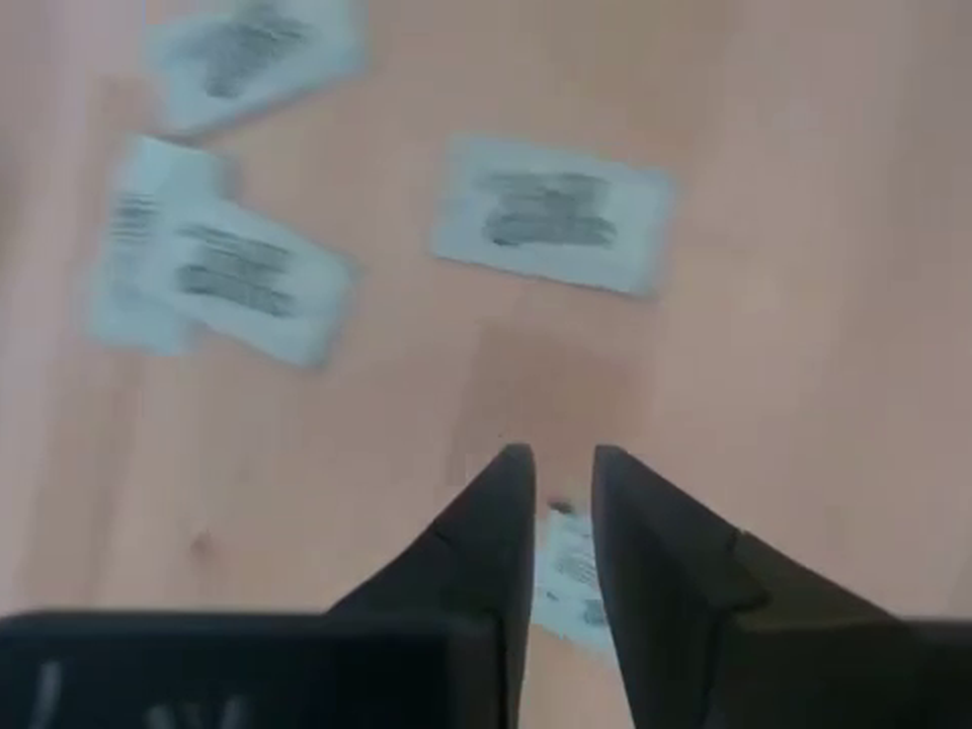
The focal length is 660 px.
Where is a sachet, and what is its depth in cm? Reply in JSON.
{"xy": [559, 578], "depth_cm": 18.8}
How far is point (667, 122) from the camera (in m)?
0.177
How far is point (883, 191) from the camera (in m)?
0.172
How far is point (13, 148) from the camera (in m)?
0.198
